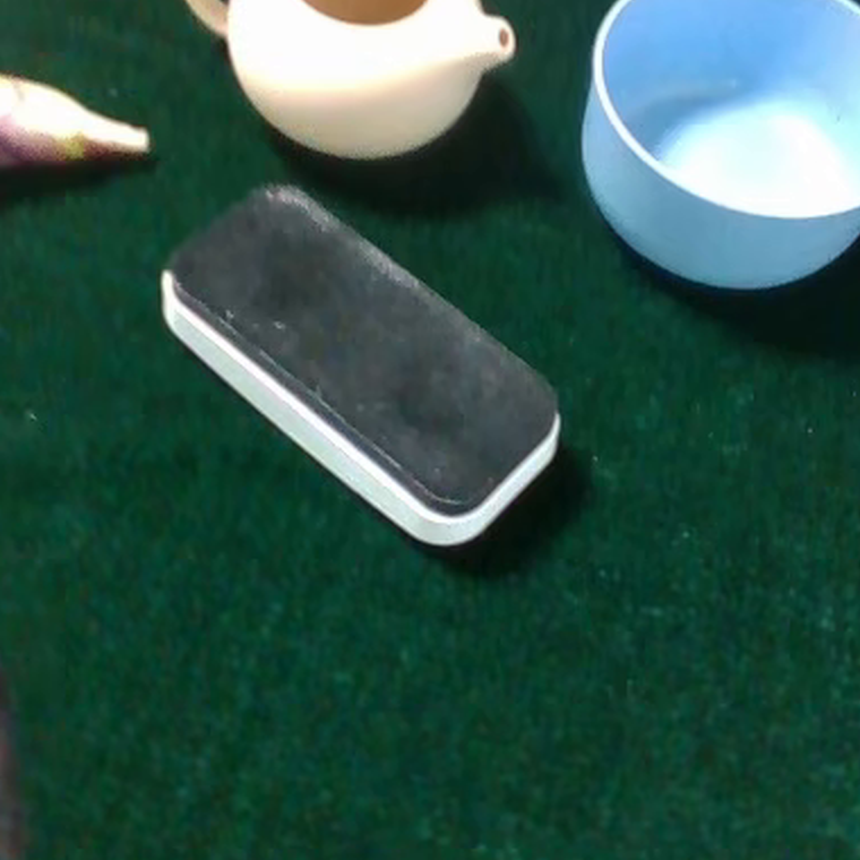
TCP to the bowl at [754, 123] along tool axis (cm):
41.7
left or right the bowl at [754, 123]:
right
